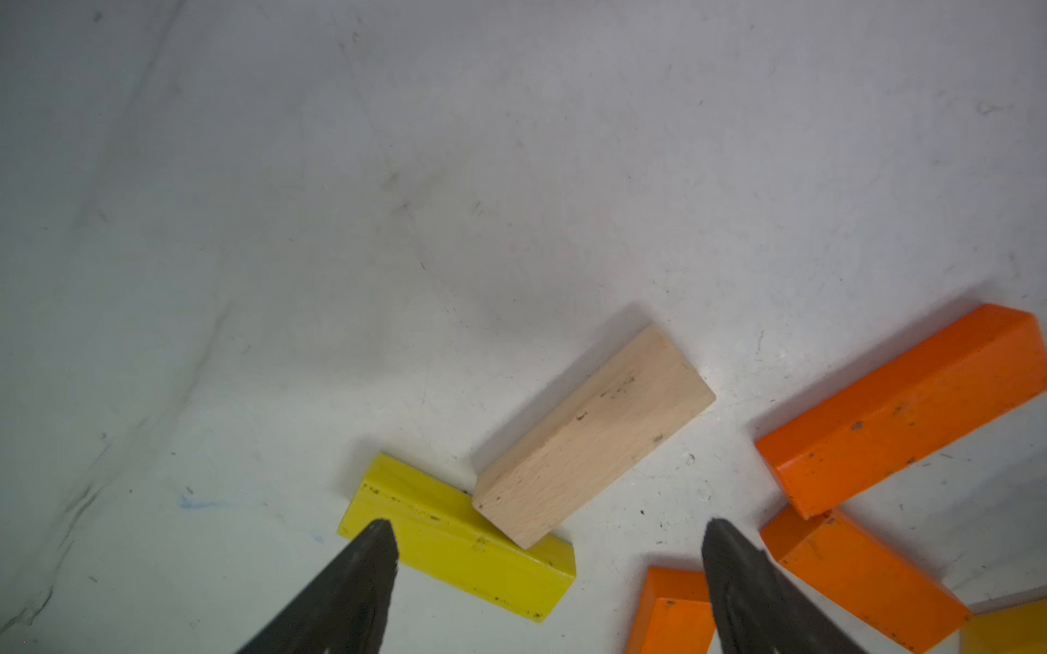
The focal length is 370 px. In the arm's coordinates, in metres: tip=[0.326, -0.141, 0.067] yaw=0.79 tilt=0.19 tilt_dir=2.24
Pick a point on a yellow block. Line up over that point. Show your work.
Yellow block: at (452, 546)
Going straight down, the gripper lands at: (539, 454)
Gap right in the picture ~ -0.033 m
Gap up in the picture ~ -0.039 m
Picture right, in the arm's axes = (cos(yaw), sin(yaw)) = (cos(0.79), sin(0.79)) = (0.704, 0.710)
Picture up, in the arm's axes = (-sin(yaw), cos(yaw)) = (-0.710, 0.704)
Move = gap right * picture right + gap up * picture up = -0.033 * (0.704, 0.710) + (-0.039) * (-0.710, 0.704) = (0.004, -0.051) m
New position = tip + move = (0.326, -0.141) + (0.004, -0.051) = (0.330, -0.192) m
Distance to move = sqrt(0.004**2 + (-0.051)**2) = 0.051 m
Lined up to begin with (within 0.02 m)? 0.051 >= 0.02, so no
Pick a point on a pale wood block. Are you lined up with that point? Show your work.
Pale wood block: at (645, 393)
Going straight down, the gripper lands at: (539, 454)
Gap right in the picture ~ 0.034 m
Gap up in the picture ~ 0.022 m
Picture right, in the arm's axes = (cos(yaw), sin(yaw)) = (cos(0.79), sin(0.79)) = (0.704, 0.710)
Picture up, in the arm's axes = (-sin(yaw), cos(yaw)) = (-0.710, 0.704)
Move = gap right * picture right + gap up * picture up = 0.034 * (0.704, 0.710) + 0.022 * (-0.710, 0.704) = (0.008, 0.040) m
New position = tip + move = (0.326, -0.141) + (0.008, 0.040) = (0.334, -0.101) m
Distance to move = sqrt(0.008**2 + 0.040**2) = 0.041 m
Lined up (within 0.02 m)? 0.041 >= 0.02, so no
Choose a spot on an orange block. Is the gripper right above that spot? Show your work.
Orange block: at (976, 369)
Going straight down, the gripper lands at: (539, 454)
Gap right in the picture ~ 0.139 m
Gap up in the picture ~ 0.030 m
Picture right, in the arm's axes = (cos(yaw), sin(yaw)) = (cos(0.79), sin(0.79)) = (0.704, 0.710)
Picture up, in the arm's axes = (-sin(yaw), cos(yaw)) = (-0.710, 0.704)
Move = gap right * picture right + gap up * picture up = 0.139 * (0.704, 0.710) + 0.030 * (-0.710, 0.704) = (0.077, 0.120) m
New position = tip + move = (0.326, -0.141) + (0.077, 0.120) = (0.403, -0.021) m
Distance to move = sqrt(0.077**2 + 0.120**2) = 0.143 m
Lined up (within 0.02 m)? 0.143 >= 0.02, so no
